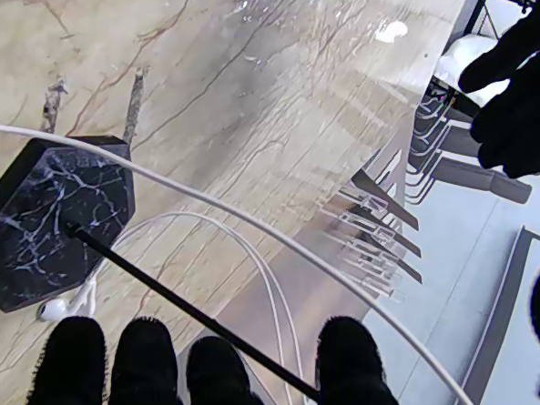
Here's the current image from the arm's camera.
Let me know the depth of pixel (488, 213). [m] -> ~1.053 m
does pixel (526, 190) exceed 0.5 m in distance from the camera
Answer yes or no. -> Yes
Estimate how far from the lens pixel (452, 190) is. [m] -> ~1.094 m
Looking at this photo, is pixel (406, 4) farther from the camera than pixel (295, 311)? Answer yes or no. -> No
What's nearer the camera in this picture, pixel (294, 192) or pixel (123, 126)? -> Pixel (123, 126)
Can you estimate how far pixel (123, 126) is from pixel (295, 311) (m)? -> ~0.480 m
